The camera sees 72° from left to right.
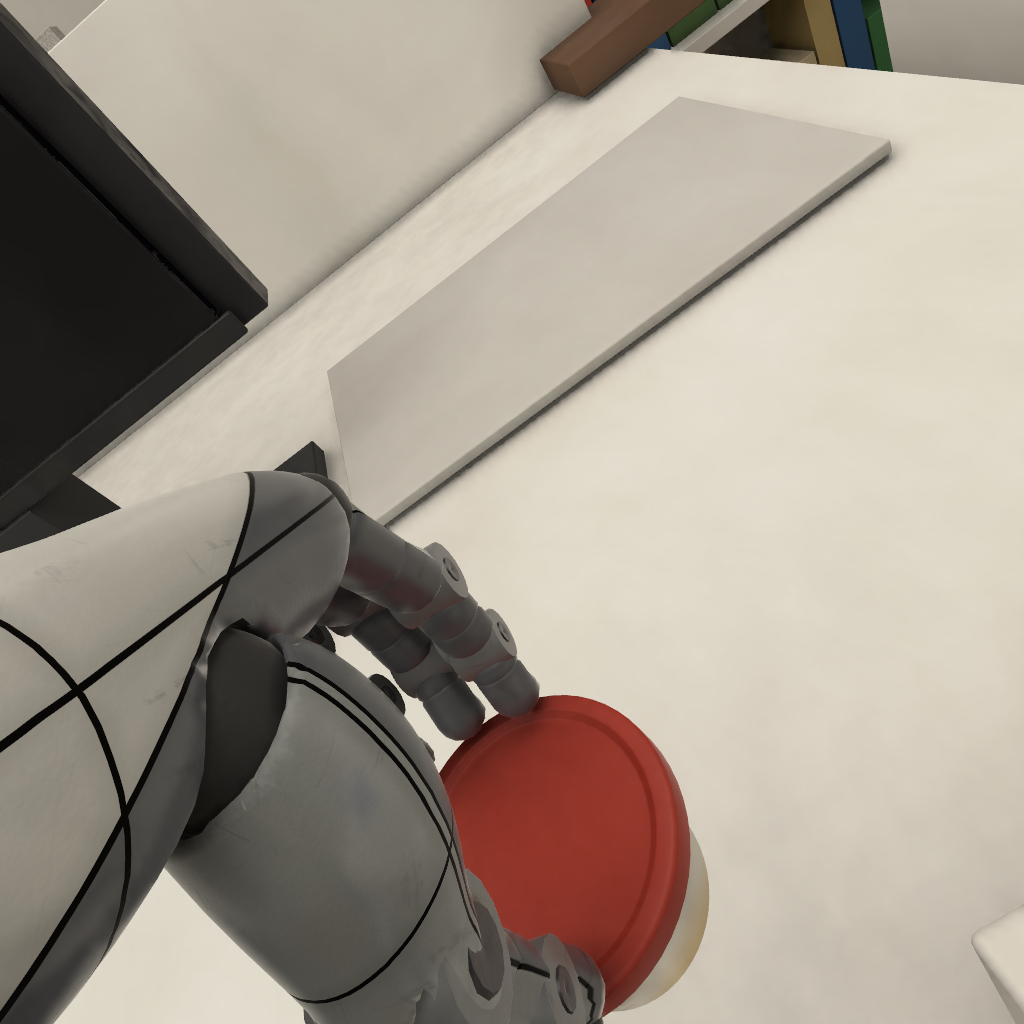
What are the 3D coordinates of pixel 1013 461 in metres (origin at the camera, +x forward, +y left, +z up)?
(0.349, -0.249, 0.025)

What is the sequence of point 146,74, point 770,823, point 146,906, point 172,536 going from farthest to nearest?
1. point 146,74
2. point 146,906
3. point 770,823
4. point 172,536

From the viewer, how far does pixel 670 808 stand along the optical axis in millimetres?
167

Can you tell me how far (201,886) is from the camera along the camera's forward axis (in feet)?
0.260

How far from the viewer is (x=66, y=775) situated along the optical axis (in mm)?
57

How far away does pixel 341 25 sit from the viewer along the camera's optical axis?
3.271 ft

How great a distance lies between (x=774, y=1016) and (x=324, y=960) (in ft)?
0.850

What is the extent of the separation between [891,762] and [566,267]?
0.546 m

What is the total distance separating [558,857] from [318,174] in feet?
3.762

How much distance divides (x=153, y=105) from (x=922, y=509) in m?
1.109

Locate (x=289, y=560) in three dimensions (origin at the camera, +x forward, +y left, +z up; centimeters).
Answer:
(10.3, 3.3, -0.7)

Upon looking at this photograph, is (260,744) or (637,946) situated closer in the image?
(260,744)

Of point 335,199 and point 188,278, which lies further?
point 335,199

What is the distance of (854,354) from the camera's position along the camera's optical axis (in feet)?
1.468

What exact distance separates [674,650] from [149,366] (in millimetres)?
420

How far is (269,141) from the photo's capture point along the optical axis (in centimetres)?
105.1

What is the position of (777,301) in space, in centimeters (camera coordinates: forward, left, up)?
(52.0, -19.7, 15.6)

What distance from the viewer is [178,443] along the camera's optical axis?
3.506 feet

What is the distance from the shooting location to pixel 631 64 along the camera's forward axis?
1017 mm

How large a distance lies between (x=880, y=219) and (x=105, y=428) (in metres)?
0.597

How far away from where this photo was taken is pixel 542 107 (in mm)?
1120

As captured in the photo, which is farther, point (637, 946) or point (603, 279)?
point (603, 279)

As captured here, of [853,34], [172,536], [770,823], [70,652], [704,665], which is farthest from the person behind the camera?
[853,34]
